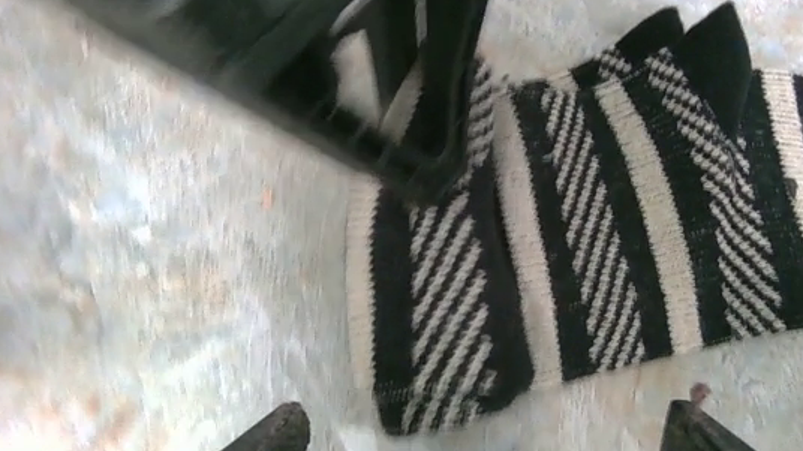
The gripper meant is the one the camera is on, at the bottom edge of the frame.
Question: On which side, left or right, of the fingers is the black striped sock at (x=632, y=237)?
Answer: right

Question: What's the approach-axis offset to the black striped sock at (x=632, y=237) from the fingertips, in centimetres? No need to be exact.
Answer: 8 cm

